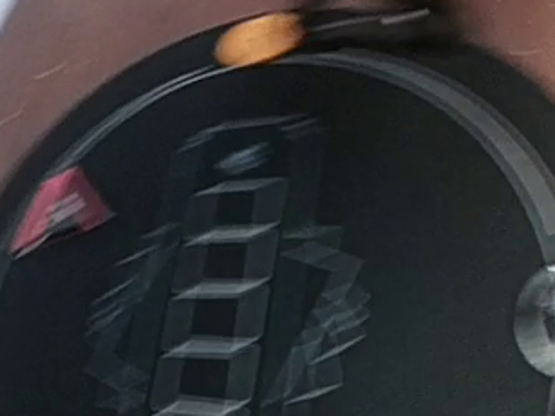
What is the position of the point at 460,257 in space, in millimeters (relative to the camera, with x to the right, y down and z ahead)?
(96, 25, 311)

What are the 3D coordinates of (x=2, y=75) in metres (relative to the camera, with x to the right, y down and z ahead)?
(-0.274, -0.141, 0.566)

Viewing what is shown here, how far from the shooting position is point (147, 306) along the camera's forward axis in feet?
1.18

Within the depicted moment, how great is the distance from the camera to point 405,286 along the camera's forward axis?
12.33 inches

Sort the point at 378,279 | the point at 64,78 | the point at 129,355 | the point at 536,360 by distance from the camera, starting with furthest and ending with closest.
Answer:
1. the point at 64,78
2. the point at 129,355
3. the point at 378,279
4. the point at 536,360

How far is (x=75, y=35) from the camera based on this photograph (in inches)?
21.60

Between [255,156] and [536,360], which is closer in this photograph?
[536,360]

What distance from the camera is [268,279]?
34.3cm

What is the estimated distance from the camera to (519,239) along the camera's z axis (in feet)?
1.00

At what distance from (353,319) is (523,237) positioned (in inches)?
3.96

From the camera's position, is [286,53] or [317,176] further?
[286,53]

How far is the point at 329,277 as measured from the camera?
0.33m

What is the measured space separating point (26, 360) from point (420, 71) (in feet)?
1.05

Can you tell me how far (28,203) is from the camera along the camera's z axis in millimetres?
448

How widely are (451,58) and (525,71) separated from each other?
1.92 inches

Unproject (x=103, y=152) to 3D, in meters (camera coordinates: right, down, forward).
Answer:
(-0.129, -0.043, 0.443)

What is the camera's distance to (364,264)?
32.8cm

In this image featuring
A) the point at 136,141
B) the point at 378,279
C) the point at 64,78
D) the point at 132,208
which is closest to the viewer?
the point at 378,279

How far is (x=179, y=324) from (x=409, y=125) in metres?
0.18

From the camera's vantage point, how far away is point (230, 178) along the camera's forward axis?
0.39 meters

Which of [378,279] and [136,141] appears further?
[136,141]

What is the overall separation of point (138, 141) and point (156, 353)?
0.544 ft

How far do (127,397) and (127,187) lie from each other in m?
0.15
